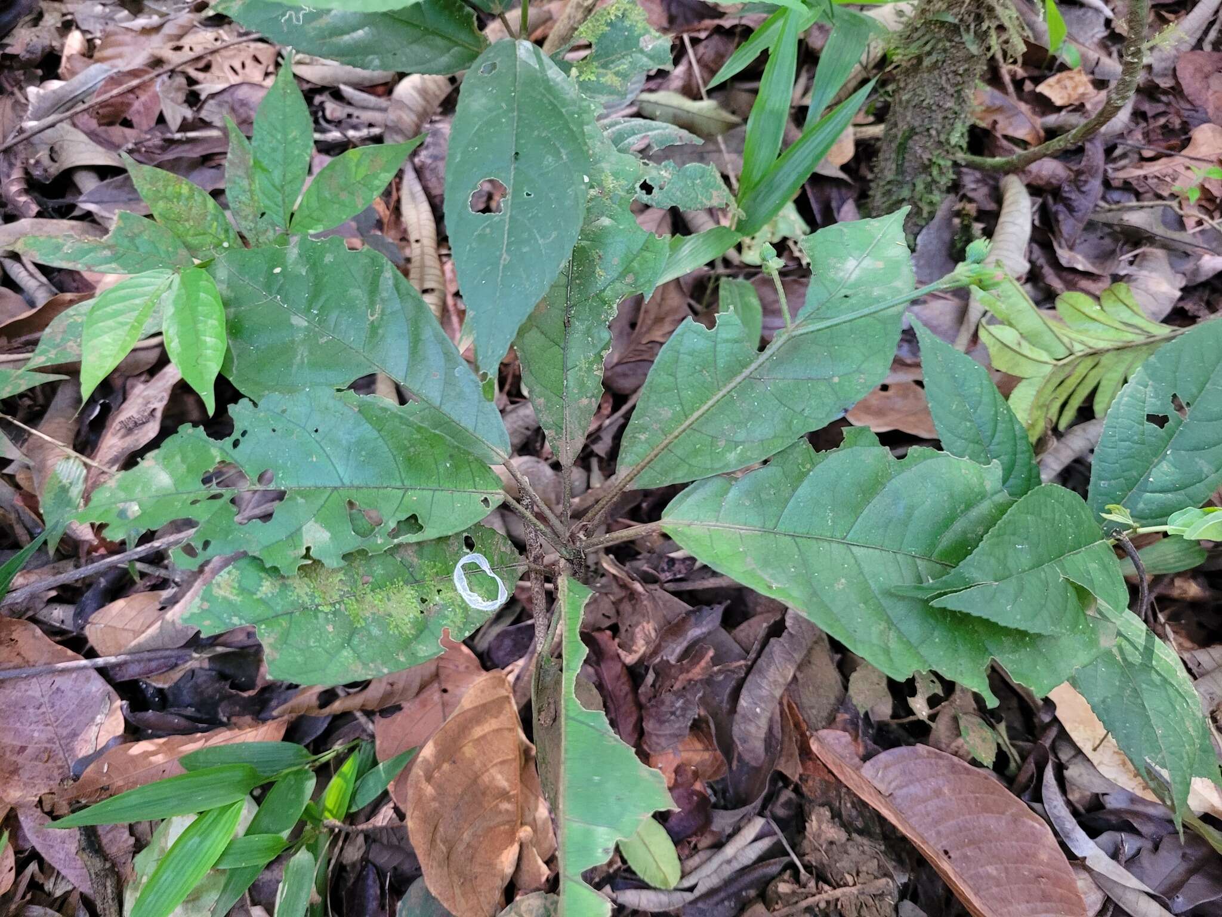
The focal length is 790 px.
The green leaf at (x=872, y=555) is at a depth of 32.9 cm.
For the green leaf at (x=872, y=555), the width is 8.6 cm.
